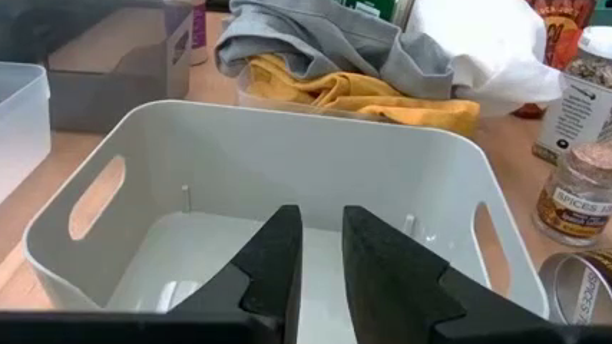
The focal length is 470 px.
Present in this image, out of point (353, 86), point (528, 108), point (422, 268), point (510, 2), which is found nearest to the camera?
point (422, 268)

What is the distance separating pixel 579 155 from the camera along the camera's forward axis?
0.996 feet

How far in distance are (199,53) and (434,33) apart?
312 mm

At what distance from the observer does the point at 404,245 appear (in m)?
0.084

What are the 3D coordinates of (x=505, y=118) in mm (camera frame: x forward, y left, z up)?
(463, -191, 53)

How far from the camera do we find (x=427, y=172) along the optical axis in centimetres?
27.9

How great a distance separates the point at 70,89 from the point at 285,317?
35.5 cm

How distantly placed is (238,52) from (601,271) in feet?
0.759

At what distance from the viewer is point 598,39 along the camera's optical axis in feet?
1.143

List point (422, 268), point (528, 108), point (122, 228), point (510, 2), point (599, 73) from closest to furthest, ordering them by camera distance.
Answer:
point (422, 268) < point (122, 228) < point (510, 2) < point (599, 73) < point (528, 108)

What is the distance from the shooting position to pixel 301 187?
11.60 inches

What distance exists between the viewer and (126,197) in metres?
0.257

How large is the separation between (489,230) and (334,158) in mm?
123

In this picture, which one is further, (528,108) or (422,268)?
(528,108)

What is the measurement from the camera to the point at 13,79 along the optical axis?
13.26 inches

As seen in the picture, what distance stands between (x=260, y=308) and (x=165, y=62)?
0.343 meters

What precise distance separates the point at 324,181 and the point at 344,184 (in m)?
0.012

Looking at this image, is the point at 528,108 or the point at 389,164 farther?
the point at 528,108

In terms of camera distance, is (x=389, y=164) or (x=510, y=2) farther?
(x=510, y=2)

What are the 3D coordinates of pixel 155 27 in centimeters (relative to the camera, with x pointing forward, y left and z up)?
(44.3, 15.0, 14.3)

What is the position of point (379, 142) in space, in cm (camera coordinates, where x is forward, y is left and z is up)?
(27.3, -4.2, 1.7)

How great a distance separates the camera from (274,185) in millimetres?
296

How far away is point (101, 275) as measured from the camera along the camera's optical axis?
0.235 meters
